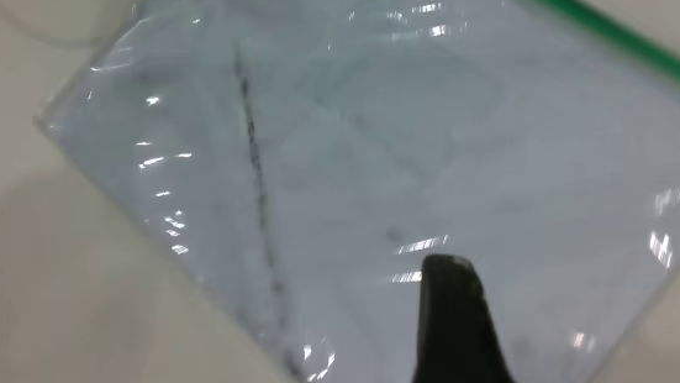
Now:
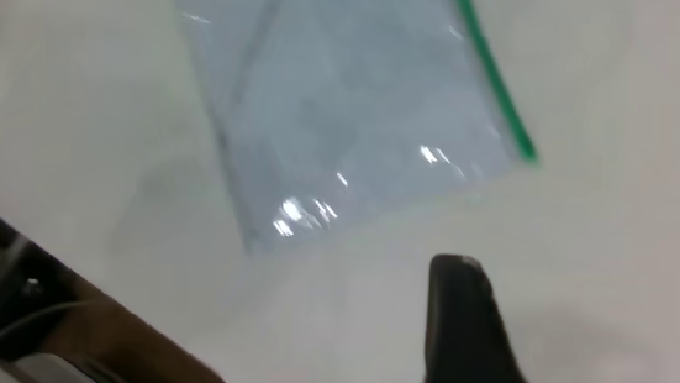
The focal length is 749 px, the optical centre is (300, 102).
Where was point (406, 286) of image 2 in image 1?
out of view
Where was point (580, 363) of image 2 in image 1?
out of view
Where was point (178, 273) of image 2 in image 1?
out of view
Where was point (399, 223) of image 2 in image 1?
out of view
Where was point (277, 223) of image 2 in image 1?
out of view
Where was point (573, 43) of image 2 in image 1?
out of view
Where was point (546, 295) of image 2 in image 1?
out of view
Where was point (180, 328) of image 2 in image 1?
out of view
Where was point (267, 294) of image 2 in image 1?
out of view
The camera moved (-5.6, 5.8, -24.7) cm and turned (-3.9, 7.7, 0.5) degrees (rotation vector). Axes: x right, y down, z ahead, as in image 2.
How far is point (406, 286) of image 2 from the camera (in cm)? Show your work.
In image 1: out of view, so can't triangulate
Estimated depth ≈ 56.7 cm
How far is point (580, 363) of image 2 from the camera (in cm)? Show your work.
In image 1: out of view, so can't triangulate
Estimated depth ≈ 53.6 cm
